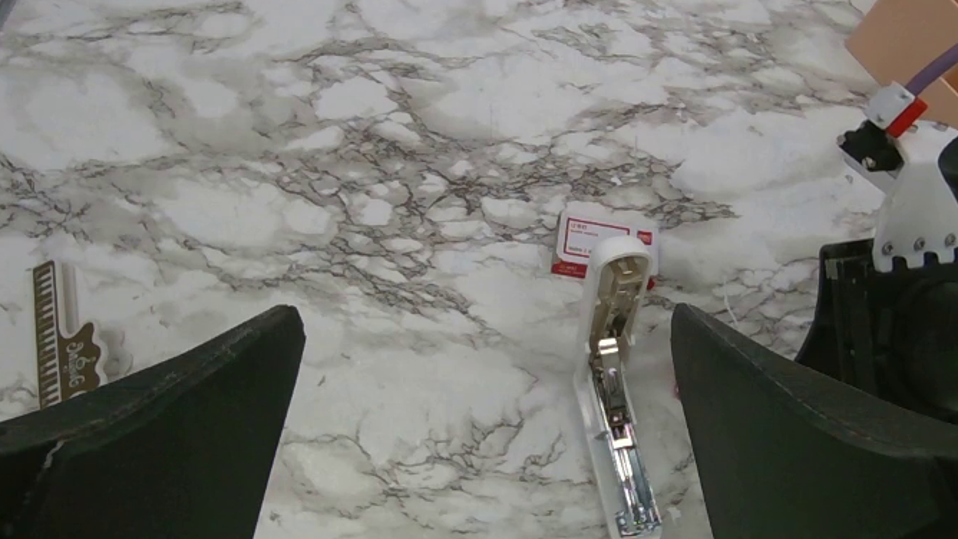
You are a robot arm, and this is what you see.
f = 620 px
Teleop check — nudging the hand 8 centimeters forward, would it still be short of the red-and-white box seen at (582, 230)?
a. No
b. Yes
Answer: b
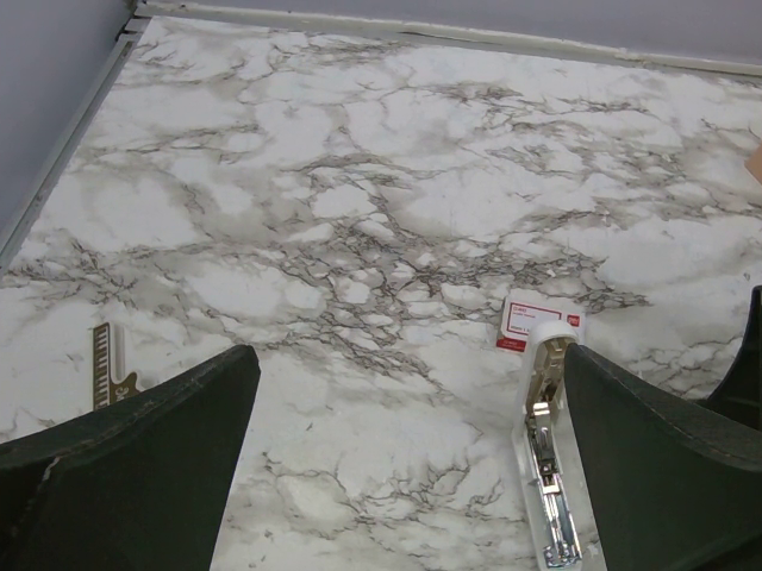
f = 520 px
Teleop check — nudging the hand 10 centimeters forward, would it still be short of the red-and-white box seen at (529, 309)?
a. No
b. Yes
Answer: b
